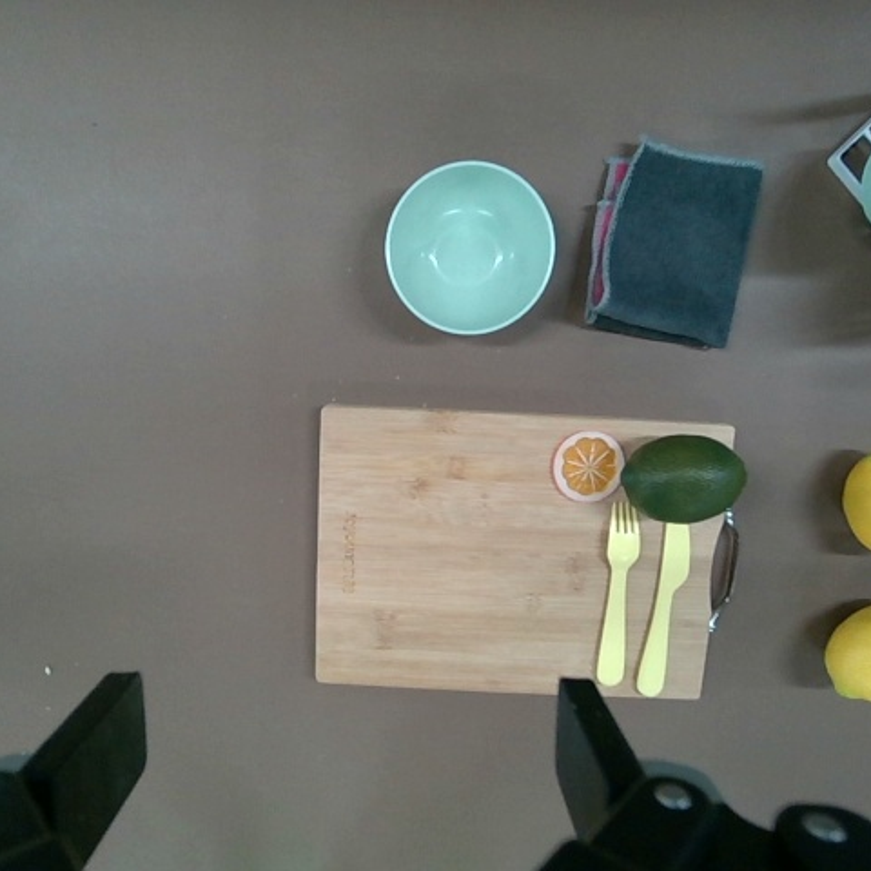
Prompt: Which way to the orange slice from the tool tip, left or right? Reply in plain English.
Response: With the gripper as reference, the orange slice sits to the right.

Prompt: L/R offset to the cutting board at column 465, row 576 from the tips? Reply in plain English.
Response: To line the gripper up with the cutting board at column 465, row 576, it needs to move 65 mm right.

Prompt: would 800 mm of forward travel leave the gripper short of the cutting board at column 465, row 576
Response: No.

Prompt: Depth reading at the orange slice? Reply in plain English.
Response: Along the camera's viewing axis, the orange slice is 555 mm out.

